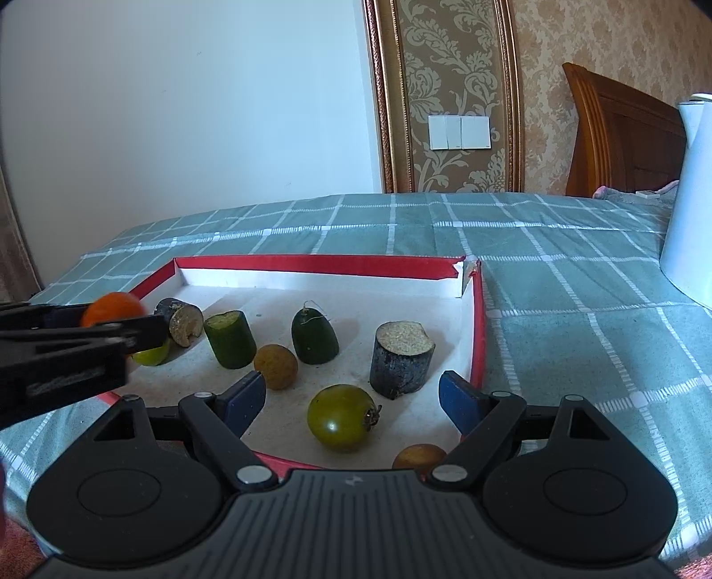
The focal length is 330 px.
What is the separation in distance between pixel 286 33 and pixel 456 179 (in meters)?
0.58

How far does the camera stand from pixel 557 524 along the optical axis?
0.04 m

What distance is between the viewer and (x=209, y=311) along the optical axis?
0.962 feet

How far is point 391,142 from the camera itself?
72.1cm

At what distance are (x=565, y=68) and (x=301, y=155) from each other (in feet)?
2.84

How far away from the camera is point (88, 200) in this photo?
0.74 meters

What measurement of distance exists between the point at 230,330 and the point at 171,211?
0.78m

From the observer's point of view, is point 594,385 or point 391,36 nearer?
point 594,385

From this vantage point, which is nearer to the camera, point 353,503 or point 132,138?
point 353,503

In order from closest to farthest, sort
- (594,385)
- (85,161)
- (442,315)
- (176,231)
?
1. (594,385)
2. (442,315)
3. (176,231)
4. (85,161)

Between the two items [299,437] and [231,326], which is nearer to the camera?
[299,437]

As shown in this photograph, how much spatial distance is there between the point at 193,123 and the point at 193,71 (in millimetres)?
146

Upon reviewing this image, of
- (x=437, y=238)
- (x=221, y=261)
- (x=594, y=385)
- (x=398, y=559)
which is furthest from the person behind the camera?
(x=437, y=238)

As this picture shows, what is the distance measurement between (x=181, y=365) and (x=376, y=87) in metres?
0.70

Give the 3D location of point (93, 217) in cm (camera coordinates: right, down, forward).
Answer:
(-79.2, -24.3, 76.7)

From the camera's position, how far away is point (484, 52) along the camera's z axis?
630 mm

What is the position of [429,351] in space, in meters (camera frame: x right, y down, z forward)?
(0.042, 0.030, 0.180)

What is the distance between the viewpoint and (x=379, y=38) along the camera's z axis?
0.59 metres

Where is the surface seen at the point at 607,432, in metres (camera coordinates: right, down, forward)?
(0.065, 0.034, 0.061)

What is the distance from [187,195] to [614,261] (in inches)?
36.95

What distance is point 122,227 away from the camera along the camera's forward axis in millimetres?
805

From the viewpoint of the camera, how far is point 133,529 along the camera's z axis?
0.04 m

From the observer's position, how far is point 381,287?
28.3 cm
